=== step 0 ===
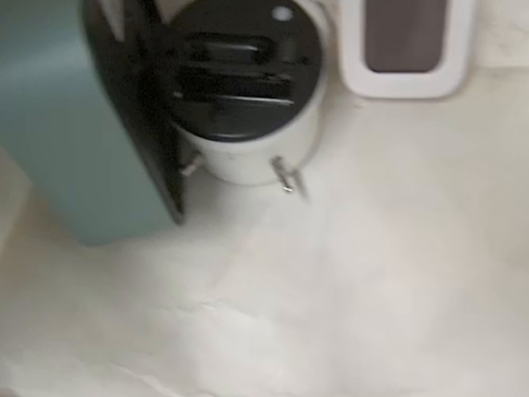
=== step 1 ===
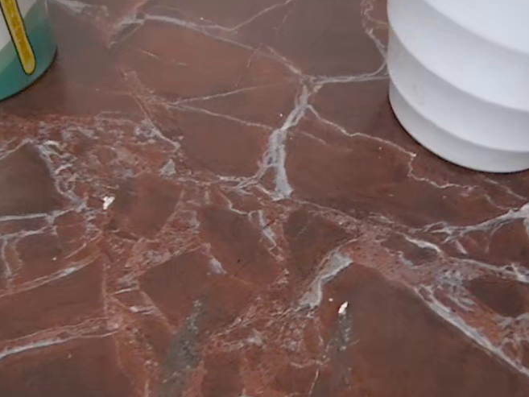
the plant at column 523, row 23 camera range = 0.188 m
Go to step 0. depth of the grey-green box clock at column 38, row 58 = 0.180 m
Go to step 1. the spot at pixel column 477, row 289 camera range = 0.209 m
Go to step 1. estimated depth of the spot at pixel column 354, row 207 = 0.234 m
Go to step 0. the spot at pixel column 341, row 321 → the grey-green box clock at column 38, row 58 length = 0.153 m
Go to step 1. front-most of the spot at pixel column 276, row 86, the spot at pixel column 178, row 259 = the spot at pixel column 178, row 259
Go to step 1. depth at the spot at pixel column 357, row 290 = 0.206 m
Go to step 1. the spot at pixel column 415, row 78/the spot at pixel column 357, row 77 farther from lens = the spot at pixel column 357, row 77
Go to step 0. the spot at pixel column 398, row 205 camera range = 0.270 m
